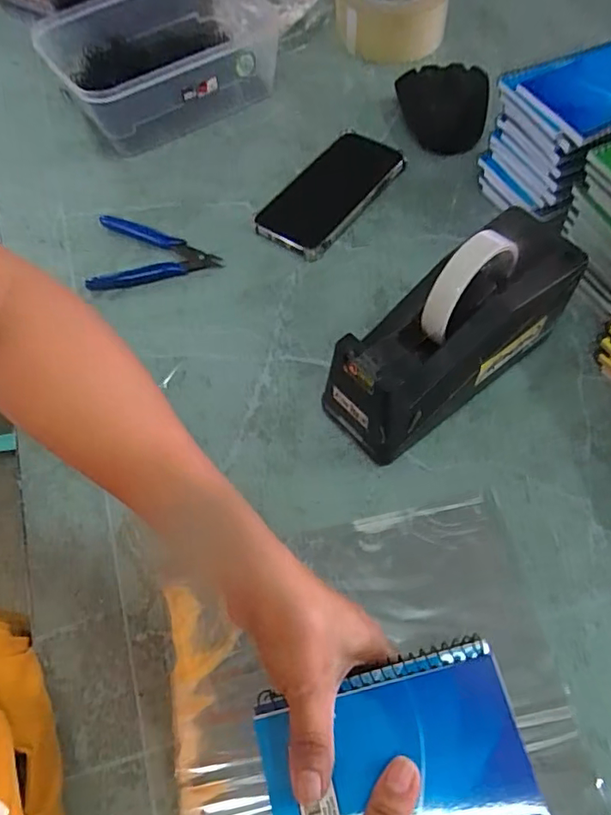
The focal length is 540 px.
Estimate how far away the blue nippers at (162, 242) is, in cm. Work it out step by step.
Opposite edges: (86, 287), (222, 263)
Physical size across the view ≈ 13.2 cm
Apparent size = √((222 - 86)² + (287 - 263)²) = 138 px
Depth = focal length × physical size / apparent size = 540 × 13.2 / 138 = 51.7 cm
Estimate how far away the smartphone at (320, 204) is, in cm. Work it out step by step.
Opposite edges: (279, 245), (382, 143)
Physical size across the view ≈ 14.7 cm
Apparent size = √((382 - 279)² + (245 - 143)²) = 145 px
Depth = focal length × physical size / apparent size = 540 × 14.7 / 145 = 54.7 cm
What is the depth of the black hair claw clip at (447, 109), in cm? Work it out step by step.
Opposite edges: (395, 95), (489, 95)
Physical size across the view ≈ 10.3 cm
Apparent size = 489 - 395 = 94 px
Depth = focal length × physical size / apparent size = 540 × 10.3 / 94 = 59.2 cm
